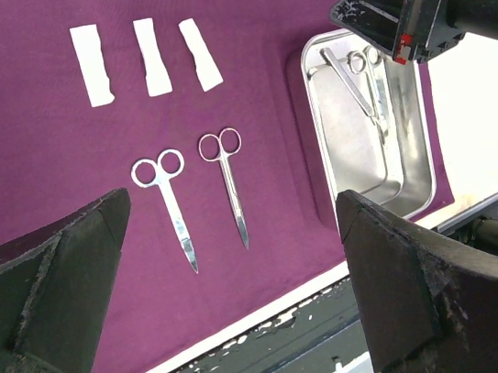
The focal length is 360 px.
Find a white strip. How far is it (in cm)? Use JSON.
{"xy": [84, 36], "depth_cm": 31.8}
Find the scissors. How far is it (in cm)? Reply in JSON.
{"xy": [162, 178], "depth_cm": 35.9}
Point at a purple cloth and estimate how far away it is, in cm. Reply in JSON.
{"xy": [26, 152], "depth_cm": 31.0}
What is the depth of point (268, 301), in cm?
42.3
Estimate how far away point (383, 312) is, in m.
0.10
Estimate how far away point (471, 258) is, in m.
0.08
